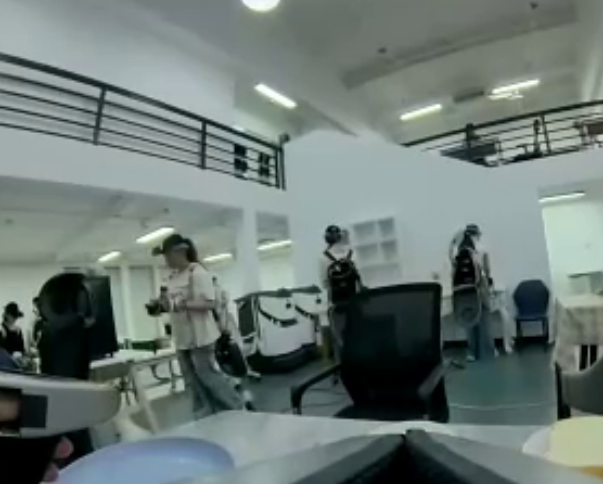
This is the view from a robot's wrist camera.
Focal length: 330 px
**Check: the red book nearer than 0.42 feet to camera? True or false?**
I'd need a view that shows the red book, and this one doesn't.

**Would you say the yellow slab or the spot at (317, 168) is farther from the camera?**
Farther: the spot at (317, 168)

**Compute the norm of the vector from the large blue plate at (142, 463) to the spot at (545, 270).**
Estimated: 13 feet.

**In terms of depth, which comes first from the camera: the spot at (569, 81) or the spot at (159, 85)?**
The spot at (159, 85), by the look of it.

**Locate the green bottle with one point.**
I'd need a view that shows the green bottle, and this one doesn't.

